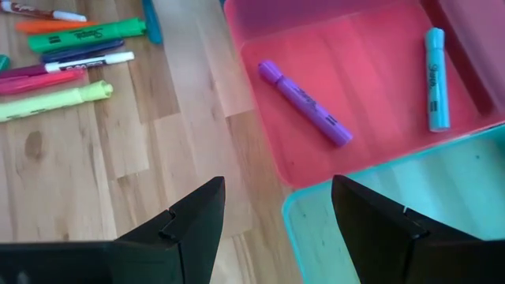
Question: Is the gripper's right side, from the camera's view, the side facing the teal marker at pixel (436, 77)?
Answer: Yes

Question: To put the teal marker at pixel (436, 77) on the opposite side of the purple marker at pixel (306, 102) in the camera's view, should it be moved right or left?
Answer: Left

